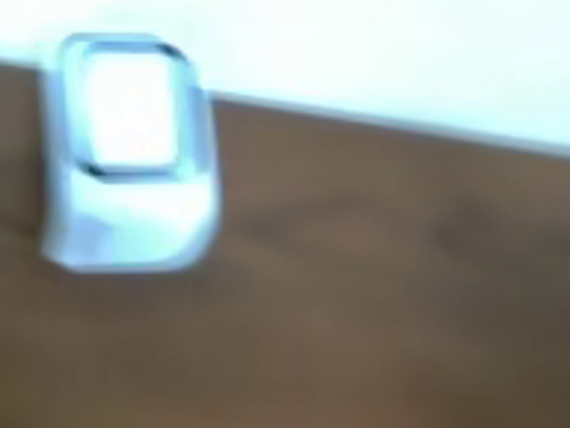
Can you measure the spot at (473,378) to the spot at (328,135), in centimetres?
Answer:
Around 18.9 cm.
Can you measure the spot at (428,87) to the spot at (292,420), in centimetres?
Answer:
Around 25.8 cm.
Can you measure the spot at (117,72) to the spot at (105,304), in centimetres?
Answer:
Around 13.4 cm.
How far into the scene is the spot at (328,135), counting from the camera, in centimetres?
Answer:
Around 69.9 cm.
